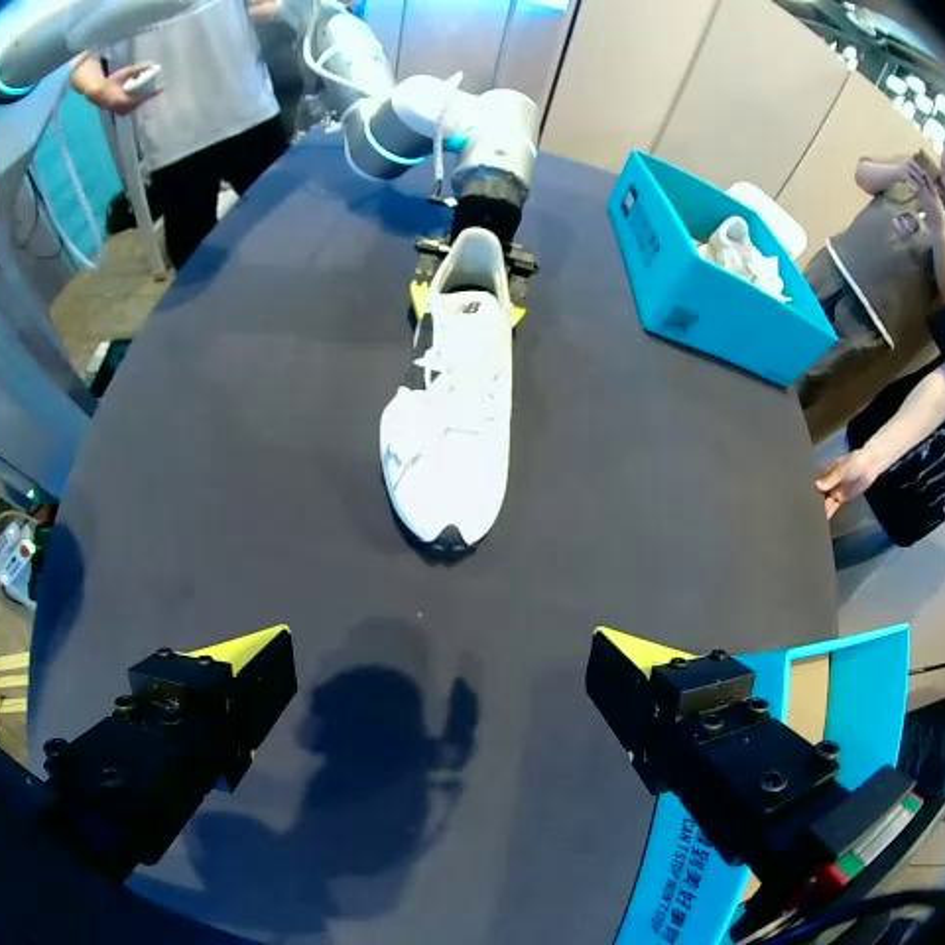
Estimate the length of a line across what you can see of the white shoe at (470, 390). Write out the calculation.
Real span ≈ 9.2 cm
Endpoints: (398, 390), (510, 390)
Span in pixels = 510 - 398 = 112 px
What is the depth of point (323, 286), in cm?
44.2
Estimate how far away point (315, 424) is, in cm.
37.2
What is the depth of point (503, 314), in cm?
33.1
